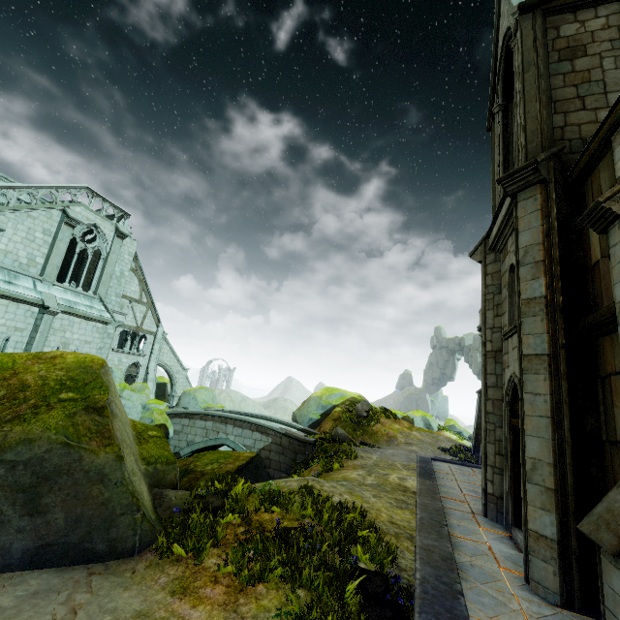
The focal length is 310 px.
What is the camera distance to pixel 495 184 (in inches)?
446

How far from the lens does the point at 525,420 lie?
620cm

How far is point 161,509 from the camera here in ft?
22.7

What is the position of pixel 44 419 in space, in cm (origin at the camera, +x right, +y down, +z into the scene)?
(-520, 215, 606)

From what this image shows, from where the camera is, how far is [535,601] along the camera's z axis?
508 centimetres

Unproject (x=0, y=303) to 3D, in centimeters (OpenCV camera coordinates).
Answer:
(-1526, -31, 1528)

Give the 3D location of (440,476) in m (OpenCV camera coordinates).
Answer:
(5.68, 7.24, 13.51)

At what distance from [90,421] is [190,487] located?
12.6 ft

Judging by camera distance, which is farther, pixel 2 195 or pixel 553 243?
pixel 2 195

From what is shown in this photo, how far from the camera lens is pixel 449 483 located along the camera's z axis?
40.6 feet

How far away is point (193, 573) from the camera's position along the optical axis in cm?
509

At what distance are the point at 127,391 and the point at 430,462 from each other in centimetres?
1960

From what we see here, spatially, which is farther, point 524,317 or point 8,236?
point 8,236

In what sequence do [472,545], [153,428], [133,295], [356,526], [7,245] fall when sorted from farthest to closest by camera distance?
1. [133,295]
2. [7,245]
3. [153,428]
4. [472,545]
5. [356,526]

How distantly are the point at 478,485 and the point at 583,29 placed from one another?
15340 millimetres

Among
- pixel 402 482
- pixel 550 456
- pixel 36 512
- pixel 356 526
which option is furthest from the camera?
pixel 402 482

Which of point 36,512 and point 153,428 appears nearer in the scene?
point 36,512

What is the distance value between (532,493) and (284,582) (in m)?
4.75

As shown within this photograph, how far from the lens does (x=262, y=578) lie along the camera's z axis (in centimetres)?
495

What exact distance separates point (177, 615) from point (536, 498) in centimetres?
622

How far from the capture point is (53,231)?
18203mm

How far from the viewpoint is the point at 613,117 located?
5641 mm

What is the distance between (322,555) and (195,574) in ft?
6.86
